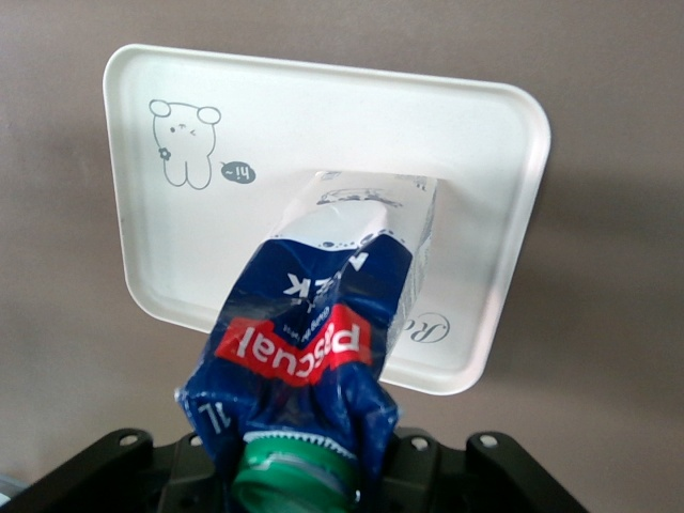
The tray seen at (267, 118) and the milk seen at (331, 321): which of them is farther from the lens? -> The tray.
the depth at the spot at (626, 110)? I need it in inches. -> ~9.0 inches.
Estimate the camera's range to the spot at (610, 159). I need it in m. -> ~0.240 metres.
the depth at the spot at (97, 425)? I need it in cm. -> ~47.4 centimetres.
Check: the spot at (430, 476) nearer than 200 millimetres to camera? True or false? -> True.
